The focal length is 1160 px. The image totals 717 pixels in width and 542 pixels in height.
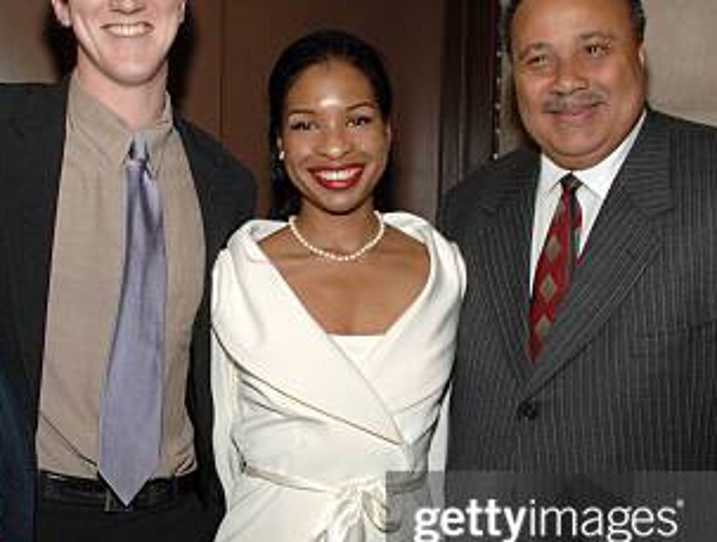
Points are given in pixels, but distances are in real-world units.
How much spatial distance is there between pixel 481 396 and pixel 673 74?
1265mm

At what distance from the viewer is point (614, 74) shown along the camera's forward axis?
6.97 feet

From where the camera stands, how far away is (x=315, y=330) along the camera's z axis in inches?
81.1

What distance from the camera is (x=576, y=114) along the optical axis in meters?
2.10

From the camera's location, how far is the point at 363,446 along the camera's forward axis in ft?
6.67

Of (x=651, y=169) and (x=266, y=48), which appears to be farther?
(x=266, y=48)

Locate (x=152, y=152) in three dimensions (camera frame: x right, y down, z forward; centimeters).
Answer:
(-40, -23, 224)

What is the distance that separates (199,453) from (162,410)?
169mm

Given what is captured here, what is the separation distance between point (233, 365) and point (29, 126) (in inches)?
23.5

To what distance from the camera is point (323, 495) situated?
2031 mm

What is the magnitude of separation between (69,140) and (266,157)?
115cm

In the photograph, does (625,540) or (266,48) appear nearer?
(625,540)

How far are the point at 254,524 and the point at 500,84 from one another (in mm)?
1787

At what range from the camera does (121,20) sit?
2163mm

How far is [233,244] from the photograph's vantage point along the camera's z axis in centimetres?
221

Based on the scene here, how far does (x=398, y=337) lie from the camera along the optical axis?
2.09 m

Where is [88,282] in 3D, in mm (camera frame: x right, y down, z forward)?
(-497, 21, 2117)

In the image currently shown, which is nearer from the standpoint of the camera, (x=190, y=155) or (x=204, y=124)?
(x=190, y=155)

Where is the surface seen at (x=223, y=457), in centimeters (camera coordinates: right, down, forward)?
(-26, 36, 219)

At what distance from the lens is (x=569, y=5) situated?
2.13m

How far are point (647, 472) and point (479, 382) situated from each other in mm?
322
